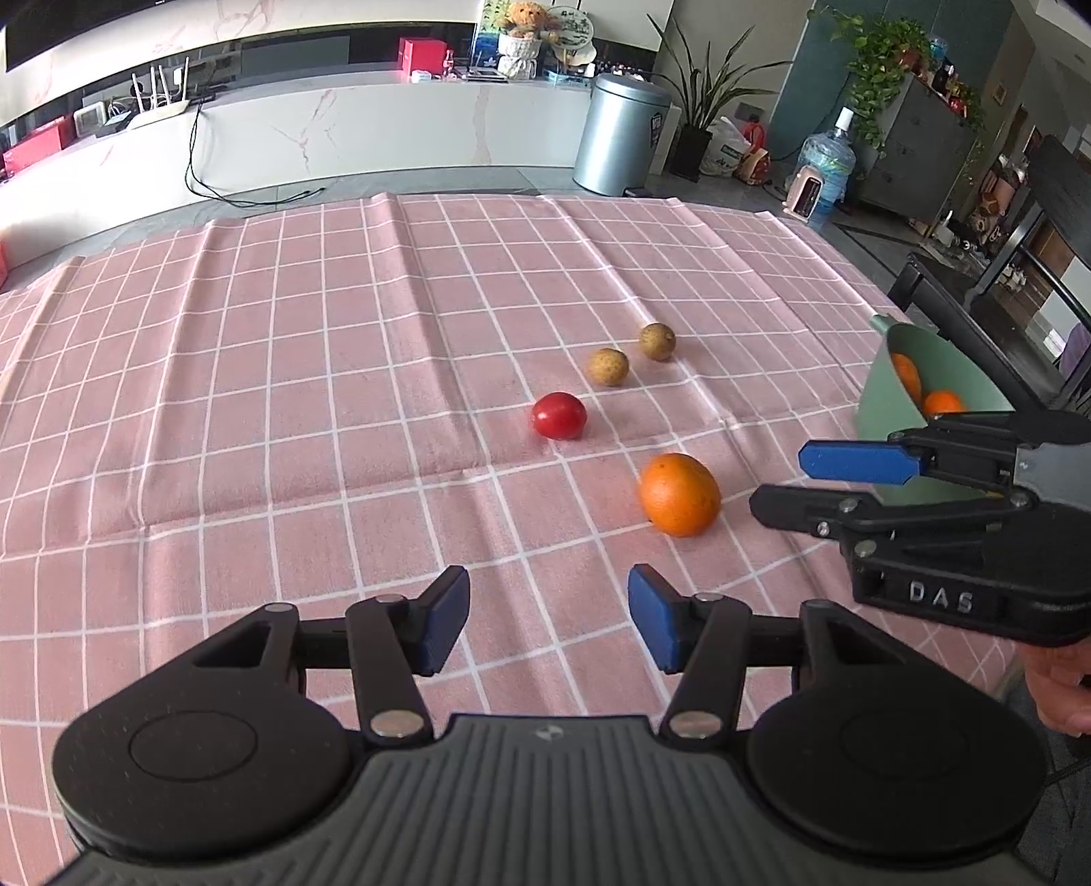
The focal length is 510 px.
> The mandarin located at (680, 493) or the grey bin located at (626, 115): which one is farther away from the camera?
The grey bin lies farther out.
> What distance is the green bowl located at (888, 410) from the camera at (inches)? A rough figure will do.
Roughly 11 inches from the viewpoint.
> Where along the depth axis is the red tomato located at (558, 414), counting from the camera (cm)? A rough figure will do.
That's 28 centimetres.
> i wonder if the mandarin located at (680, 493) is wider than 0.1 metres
no
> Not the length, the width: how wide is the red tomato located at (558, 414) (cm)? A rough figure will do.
The red tomato located at (558, 414): about 3 centimetres.
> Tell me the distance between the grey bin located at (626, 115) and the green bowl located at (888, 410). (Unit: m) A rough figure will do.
I get 1.44 metres.
